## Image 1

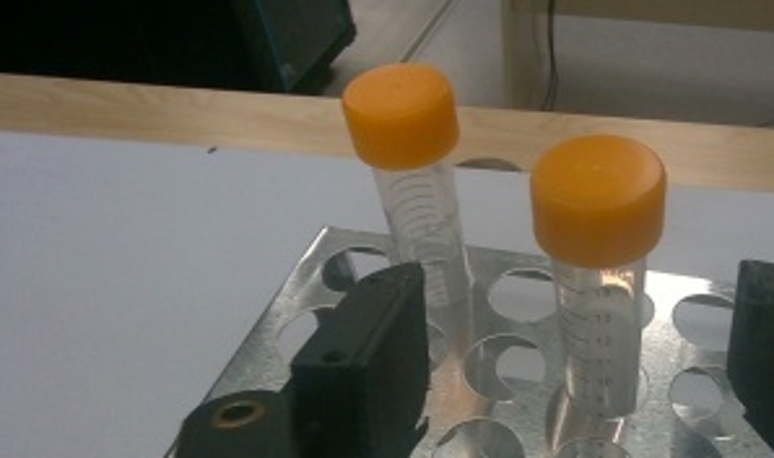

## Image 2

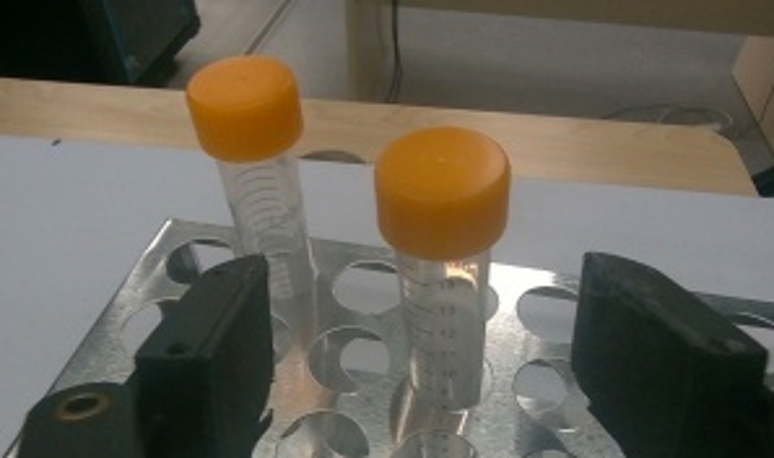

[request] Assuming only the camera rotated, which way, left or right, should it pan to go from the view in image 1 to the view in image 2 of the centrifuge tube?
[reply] right
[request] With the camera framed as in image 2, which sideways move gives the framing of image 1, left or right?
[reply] left
